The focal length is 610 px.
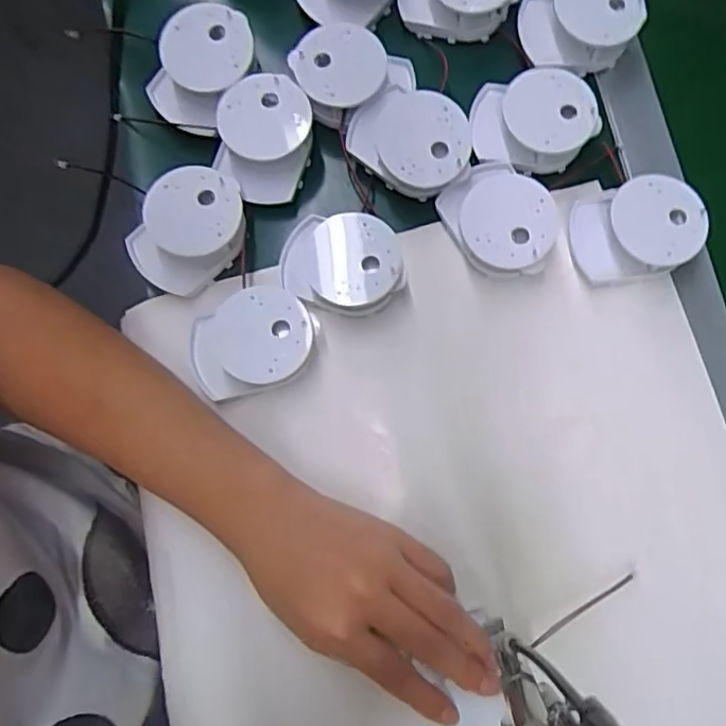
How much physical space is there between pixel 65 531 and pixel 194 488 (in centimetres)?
13.6

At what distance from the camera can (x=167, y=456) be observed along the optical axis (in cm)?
36.0

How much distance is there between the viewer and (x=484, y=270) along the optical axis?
426 millimetres

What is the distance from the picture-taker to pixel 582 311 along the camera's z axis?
0.418 metres

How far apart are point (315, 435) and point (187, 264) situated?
0.145 m

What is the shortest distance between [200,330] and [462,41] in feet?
0.957

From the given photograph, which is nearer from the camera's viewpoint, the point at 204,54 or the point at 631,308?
the point at 631,308

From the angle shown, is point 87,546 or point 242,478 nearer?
point 242,478

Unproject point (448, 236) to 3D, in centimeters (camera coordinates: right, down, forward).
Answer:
(6.1, -8.9, 43.9)

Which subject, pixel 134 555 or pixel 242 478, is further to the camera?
pixel 134 555

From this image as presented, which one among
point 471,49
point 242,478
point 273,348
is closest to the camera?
point 242,478

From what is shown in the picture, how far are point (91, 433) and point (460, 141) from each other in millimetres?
299

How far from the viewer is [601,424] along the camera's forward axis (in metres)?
0.401

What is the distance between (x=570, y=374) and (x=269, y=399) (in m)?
0.206

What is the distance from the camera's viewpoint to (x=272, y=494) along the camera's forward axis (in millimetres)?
345

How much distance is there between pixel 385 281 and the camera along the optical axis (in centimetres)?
40.1

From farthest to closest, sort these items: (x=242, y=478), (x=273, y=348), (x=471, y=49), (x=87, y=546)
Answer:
(x=471, y=49), (x=87, y=546), (x=273, y=348), (x=242, y=478)

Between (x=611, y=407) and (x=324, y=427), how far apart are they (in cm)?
19.5

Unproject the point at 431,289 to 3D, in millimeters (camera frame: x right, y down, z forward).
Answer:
(49, -51, 435)

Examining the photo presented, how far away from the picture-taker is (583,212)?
42.7cm

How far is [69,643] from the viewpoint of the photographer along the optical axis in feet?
1.248

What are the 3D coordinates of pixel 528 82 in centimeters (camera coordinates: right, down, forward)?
(11.4, -19.2, 43.3)

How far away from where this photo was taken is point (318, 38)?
0.448m
